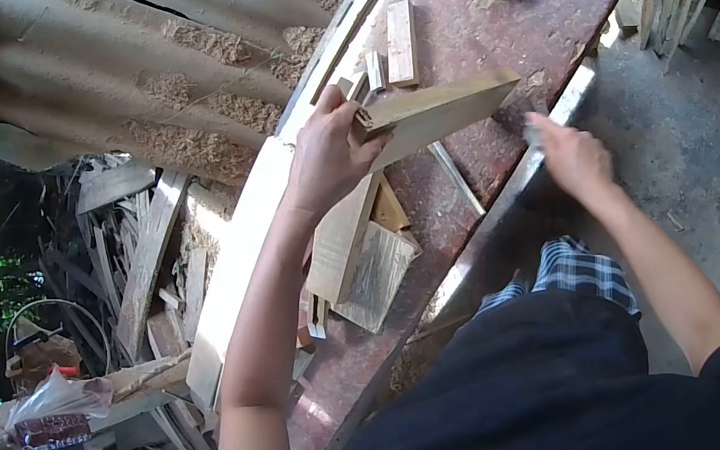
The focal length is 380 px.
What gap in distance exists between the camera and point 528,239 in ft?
4.228

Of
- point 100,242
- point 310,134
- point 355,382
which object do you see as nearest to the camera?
point 310,134

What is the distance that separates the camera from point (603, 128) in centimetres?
104.5

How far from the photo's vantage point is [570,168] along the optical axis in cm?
39.7

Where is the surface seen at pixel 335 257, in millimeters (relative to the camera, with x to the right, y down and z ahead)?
(-45, 59, 688)

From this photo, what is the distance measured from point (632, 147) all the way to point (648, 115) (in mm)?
131

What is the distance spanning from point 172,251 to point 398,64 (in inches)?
68.29

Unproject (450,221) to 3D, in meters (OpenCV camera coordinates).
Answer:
(0.168, -0.007, 0.691)

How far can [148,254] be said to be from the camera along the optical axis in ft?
6.252

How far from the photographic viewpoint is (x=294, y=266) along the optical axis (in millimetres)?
351

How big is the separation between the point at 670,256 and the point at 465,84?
34.5 cm

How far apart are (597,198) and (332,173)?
291mm

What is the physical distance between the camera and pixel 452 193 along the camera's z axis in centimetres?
68.4

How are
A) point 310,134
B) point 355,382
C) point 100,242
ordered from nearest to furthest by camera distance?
1. point 310,134
2. point 355,382
3. point 100,242

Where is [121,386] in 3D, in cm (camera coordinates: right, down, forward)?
(-80.3, 50.5, 96.1)

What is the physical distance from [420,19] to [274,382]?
2.271 feet

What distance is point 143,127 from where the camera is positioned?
3.684 ft

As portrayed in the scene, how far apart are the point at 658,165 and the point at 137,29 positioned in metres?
1.767

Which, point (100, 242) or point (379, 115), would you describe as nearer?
point (379, 115)

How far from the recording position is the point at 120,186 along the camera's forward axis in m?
2.424

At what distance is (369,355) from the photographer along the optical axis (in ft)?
2.594
